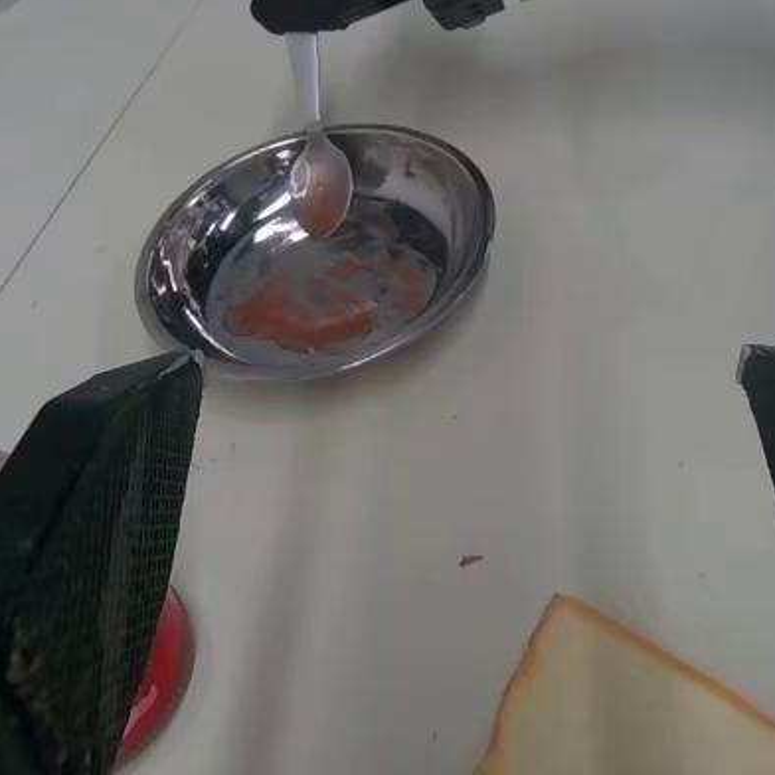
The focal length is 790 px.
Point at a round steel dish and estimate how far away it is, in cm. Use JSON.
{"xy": [420, 216], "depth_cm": 32.3}
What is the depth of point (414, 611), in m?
0.218
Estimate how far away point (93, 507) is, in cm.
6.7
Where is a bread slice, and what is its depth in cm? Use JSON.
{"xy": [596, 700], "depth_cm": 18.5}
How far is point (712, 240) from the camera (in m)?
0.293
